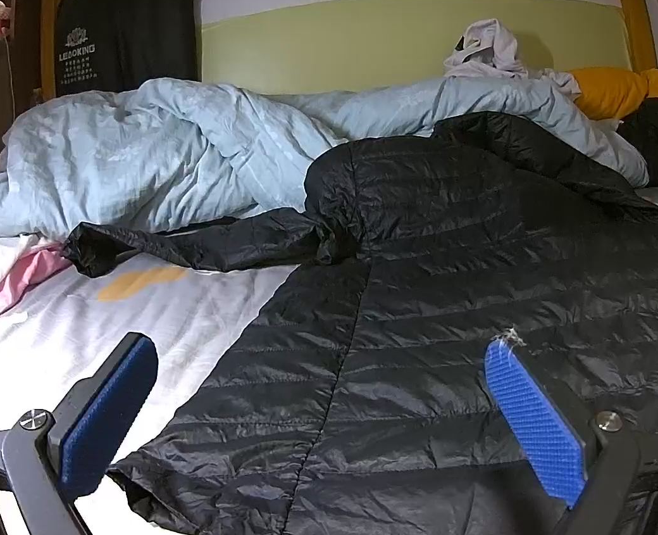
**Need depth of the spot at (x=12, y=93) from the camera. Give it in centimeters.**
Around 80.7cm.

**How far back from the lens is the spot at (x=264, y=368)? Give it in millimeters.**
Around 270mm.

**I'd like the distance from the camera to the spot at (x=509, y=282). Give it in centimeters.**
Around 33.1cm.

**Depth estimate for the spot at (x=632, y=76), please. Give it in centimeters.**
Around 77.1cm.

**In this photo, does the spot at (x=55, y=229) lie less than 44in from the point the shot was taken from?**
Yes.

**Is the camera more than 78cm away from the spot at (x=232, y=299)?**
No.

